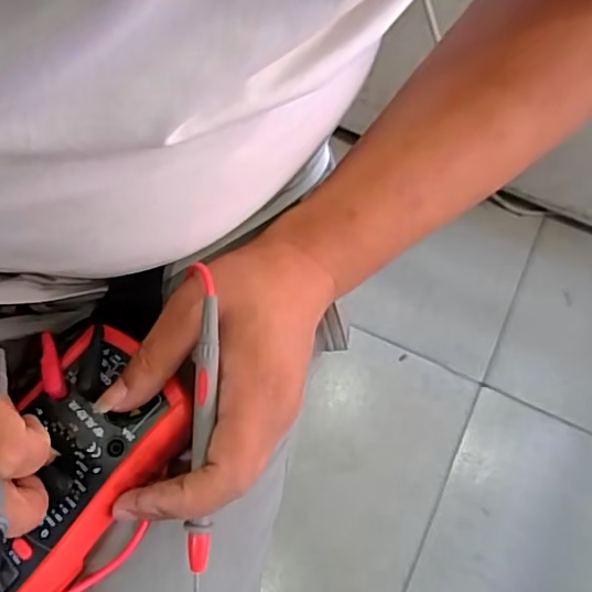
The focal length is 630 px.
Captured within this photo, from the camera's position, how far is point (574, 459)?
3.312ft

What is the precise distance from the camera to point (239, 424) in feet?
0.919

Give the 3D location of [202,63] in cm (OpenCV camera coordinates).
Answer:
(-3.5, -7.9, 22.5)

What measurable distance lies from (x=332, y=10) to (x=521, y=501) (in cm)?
89.6

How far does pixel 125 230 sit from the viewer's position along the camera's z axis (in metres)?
0.274

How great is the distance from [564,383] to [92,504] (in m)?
0.903

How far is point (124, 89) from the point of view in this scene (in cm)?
22.3

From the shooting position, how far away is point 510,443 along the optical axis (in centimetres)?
100.5

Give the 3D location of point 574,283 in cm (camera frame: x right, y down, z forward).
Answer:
(41.5, -0.8, 112.1)

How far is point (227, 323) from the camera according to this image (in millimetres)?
300

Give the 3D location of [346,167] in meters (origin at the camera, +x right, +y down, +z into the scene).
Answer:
(0.021, -0.064, 0.349)

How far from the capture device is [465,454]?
38.88 inches

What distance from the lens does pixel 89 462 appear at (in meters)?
0.299

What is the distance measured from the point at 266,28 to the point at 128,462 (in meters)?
0.200

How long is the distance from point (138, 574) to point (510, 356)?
84.9cm

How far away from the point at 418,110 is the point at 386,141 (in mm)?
23

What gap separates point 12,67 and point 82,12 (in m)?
0.031

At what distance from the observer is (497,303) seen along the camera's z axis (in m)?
1.098
